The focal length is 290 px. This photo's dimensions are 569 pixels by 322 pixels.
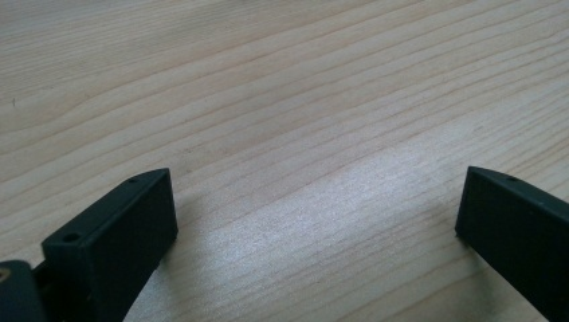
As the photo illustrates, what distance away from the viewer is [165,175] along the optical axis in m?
0.083

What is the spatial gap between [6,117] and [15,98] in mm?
10

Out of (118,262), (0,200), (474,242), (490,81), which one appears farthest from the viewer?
(490,81)

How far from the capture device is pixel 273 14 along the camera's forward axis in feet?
0.511

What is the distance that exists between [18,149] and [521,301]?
0.184 m

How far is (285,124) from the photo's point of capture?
0.124 m

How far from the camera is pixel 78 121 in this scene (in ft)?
0.404

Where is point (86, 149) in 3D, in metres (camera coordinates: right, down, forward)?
(-0.080, -0.005, 0.117)

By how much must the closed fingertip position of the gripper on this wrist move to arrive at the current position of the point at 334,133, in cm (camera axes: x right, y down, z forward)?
(1.1, -1.9, 0.9)

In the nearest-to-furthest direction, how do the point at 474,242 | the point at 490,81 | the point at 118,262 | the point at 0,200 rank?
the point at 118,262 < the point at 474,242 < the point at 0,200 < the point at 490,81

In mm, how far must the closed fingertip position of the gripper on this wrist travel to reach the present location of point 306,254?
28

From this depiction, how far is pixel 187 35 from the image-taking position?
14.8 centimetres

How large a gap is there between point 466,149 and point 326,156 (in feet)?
0.190

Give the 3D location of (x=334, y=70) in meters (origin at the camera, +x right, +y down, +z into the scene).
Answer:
(0.024, -0.043, 0.138)

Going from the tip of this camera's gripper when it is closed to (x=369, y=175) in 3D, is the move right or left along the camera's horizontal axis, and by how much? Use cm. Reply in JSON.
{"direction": "right", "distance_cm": 2.4}

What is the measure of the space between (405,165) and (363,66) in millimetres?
54

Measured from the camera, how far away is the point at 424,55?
0.468ft

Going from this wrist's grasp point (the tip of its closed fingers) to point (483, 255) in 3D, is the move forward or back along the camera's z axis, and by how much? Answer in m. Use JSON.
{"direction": "back", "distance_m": 0.033}

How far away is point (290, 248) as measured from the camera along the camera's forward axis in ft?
0.334

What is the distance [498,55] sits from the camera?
0.467ft

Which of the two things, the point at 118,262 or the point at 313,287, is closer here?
the point at 118,262

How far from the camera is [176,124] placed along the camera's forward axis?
0.123 metres

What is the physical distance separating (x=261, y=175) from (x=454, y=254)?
75 millimetres

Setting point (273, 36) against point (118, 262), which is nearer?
point (118, 262)

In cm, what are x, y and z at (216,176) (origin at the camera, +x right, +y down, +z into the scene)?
(-2.6, 0.6, 11.3)

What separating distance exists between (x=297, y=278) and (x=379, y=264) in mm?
29
